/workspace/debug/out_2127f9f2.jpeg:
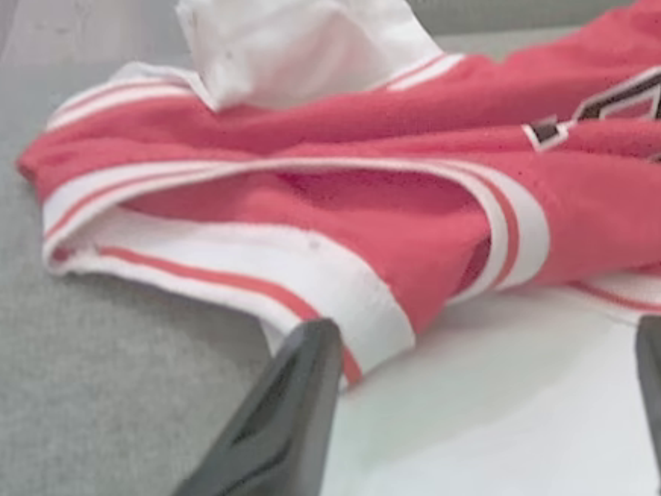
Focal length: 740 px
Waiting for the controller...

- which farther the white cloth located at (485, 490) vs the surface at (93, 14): the surface at (93, 14)
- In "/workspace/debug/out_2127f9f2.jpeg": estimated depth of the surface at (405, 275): 15.8 cm
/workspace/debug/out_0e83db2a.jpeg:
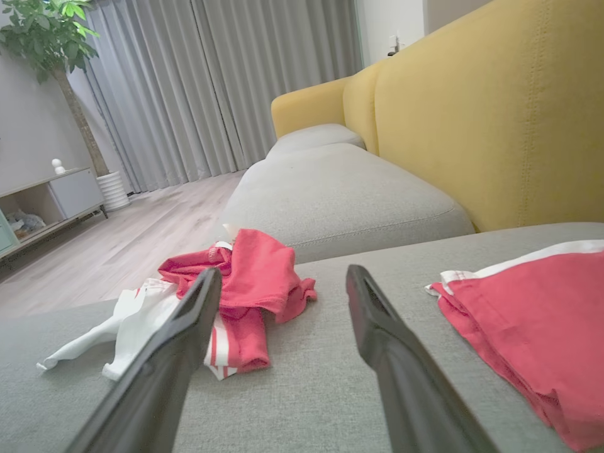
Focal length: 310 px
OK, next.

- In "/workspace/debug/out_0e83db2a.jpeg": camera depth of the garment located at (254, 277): 30.1 cm
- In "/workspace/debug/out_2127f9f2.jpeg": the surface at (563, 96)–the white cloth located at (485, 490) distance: 14.3 cm
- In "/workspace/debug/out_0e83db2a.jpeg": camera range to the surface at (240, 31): 324.2 cm
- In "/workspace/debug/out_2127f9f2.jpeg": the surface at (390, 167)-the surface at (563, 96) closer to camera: the surface at (390, 167)
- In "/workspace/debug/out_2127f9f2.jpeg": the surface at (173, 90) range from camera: 25.0 cm
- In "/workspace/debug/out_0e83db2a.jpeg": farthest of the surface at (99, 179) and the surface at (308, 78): the surface at (308, 78)
